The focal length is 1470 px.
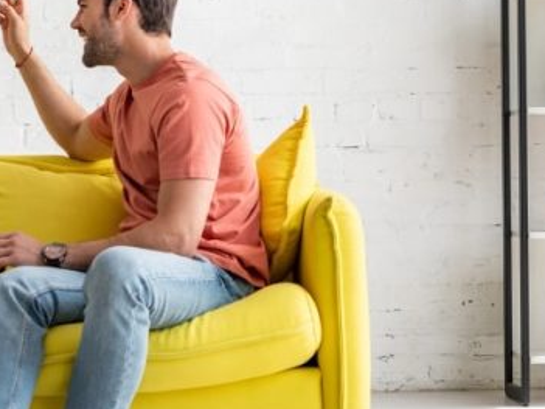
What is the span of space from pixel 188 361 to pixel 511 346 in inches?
81.5

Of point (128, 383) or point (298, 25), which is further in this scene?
point (298, 25)

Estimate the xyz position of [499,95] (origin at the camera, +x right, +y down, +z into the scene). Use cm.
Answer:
(71, -34, 464)

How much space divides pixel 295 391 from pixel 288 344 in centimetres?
11

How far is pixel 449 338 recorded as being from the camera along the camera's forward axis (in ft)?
15.3

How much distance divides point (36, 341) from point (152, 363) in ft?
0.74

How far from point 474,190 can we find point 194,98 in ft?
6.52

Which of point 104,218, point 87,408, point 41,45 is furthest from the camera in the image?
point 41,45

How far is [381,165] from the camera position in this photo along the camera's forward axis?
4.59m

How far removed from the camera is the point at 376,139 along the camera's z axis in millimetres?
4589

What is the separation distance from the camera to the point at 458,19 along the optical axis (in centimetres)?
462

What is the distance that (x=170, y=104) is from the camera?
9.28ft

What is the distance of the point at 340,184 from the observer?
4.58 m

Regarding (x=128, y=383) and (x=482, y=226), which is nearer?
(x=128, y=383)

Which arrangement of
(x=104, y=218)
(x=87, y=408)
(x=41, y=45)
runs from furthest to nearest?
(x=41, y=45) > (x=104, y=218) > (x=87, y=408)

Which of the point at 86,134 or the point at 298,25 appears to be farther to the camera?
the point at 298,25

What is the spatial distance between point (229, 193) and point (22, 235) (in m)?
0.42

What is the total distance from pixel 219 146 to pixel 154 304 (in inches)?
13.9

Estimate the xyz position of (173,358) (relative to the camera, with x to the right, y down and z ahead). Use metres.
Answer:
(-0.19, 0.29, 2.74)

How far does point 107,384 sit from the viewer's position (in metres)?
2.62

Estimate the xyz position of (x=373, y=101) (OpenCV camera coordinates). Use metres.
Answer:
(0.31, -0.32, 4.58)

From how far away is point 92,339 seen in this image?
2.63m

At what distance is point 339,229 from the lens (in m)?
2.83
